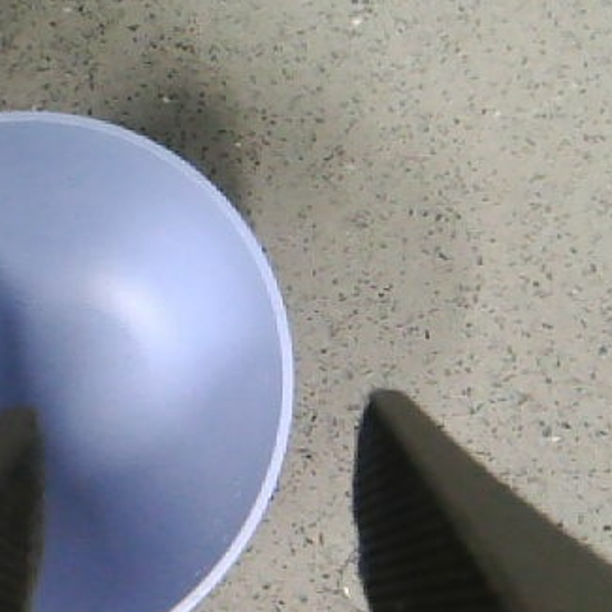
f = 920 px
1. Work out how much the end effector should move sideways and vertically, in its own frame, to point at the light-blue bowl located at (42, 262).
Left: 2.0 inches, down: 2.1 inches.
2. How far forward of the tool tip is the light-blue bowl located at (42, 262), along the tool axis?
7.4 inches.
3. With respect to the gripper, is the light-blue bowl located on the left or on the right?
Left.
